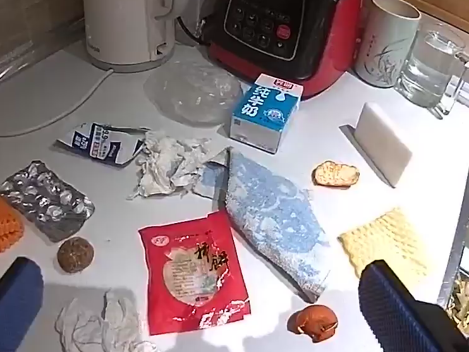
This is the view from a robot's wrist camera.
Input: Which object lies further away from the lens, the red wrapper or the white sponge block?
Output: The white sponge block.
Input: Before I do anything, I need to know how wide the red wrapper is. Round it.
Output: 3 in.
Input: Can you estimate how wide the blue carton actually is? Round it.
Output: 3 in.
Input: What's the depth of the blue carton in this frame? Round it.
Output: 18 in.
